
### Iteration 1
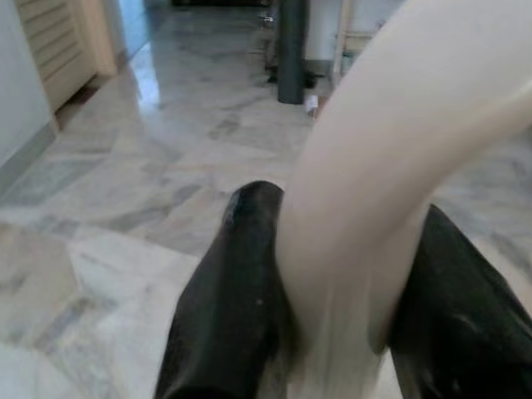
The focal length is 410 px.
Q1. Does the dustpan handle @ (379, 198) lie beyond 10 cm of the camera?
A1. no


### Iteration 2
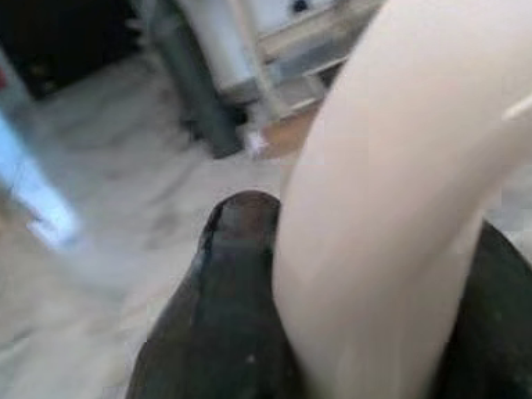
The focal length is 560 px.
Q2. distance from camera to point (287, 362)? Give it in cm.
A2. 6.1 cm

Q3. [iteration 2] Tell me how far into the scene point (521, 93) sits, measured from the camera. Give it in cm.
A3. 5.5 cm

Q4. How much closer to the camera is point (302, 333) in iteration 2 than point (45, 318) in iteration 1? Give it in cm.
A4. 89.6 cm


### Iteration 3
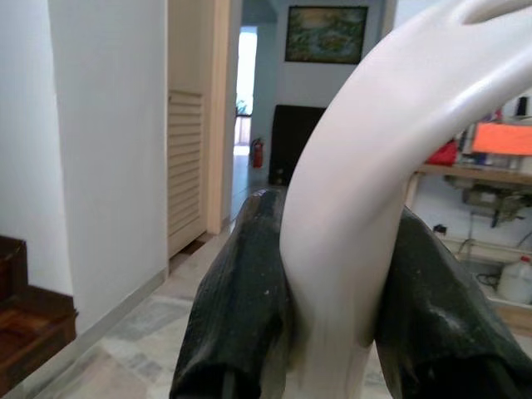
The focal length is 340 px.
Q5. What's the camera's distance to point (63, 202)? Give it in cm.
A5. 102.9 cm

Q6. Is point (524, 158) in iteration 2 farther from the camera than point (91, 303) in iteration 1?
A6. no

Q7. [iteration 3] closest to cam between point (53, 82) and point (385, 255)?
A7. point (385, 255)

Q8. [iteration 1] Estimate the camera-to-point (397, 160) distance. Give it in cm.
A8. 6.9 cm

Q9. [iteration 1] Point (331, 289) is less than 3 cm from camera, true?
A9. no

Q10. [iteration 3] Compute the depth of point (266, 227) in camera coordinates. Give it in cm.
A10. 6.8 cm

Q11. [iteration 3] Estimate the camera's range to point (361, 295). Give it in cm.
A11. 6.2 cm

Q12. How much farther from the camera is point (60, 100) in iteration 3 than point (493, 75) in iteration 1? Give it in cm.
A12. 91.7 cm

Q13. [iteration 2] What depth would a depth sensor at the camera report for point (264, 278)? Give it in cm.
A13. 6.6 cm

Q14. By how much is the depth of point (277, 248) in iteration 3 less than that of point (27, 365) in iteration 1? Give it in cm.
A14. 80.5 cm

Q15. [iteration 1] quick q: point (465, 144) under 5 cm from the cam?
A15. no

